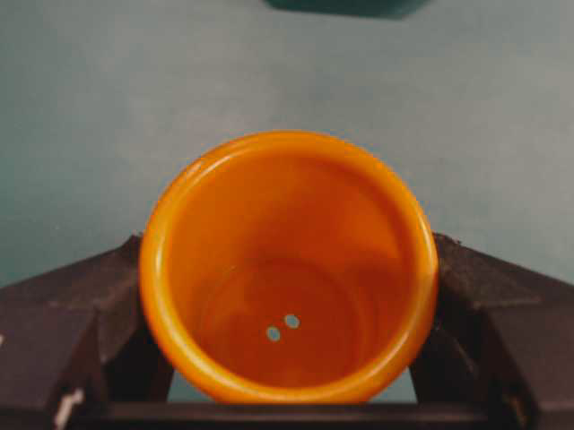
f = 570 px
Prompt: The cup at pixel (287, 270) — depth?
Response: 15.4 centimetres

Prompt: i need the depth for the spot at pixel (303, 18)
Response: 34.0 centimetres

